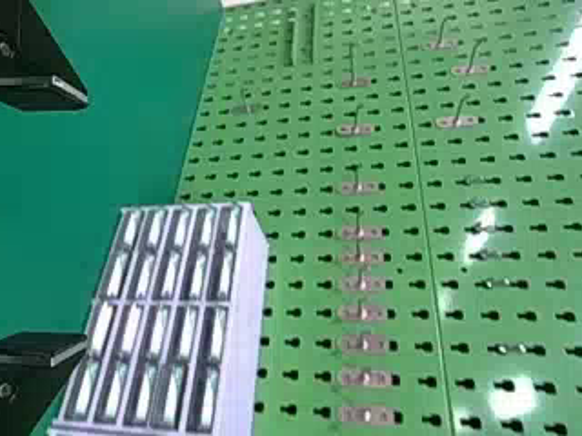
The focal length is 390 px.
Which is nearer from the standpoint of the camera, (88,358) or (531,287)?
(88,358)

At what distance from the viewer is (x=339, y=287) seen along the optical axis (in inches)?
26.06

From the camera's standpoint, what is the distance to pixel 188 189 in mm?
831

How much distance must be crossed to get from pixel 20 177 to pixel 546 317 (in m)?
0.72

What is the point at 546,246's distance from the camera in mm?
644

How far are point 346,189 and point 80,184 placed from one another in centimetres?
46.2

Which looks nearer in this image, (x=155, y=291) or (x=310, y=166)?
(x=155, y=291)

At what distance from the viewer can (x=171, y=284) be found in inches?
21.34

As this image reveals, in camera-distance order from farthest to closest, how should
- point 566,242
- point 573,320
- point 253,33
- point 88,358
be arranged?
1. point 253,33
2. point 566,242
3. point 573,320
4. point 88,358

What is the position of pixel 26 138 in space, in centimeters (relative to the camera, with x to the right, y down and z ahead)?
(-31.1, -9.3, 43.9)

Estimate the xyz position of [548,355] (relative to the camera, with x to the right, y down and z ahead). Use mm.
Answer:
(354, 190, 561)

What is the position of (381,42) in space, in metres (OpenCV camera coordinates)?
(0.218, -0.429, 0.977)

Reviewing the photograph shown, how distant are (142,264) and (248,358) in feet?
0.69

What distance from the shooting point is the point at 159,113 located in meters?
0.76

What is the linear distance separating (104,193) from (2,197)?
0.18 metres

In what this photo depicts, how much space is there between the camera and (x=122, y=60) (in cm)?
64.5

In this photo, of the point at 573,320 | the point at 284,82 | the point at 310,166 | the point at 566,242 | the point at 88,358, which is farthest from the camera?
the point at 284,82

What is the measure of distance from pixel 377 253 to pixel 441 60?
19.99 inches

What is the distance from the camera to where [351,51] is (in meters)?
0.95

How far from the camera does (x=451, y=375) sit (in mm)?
567

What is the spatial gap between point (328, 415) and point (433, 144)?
539mm

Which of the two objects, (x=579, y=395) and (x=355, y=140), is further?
(x=355, y=140)

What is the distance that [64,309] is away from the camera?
0.49m
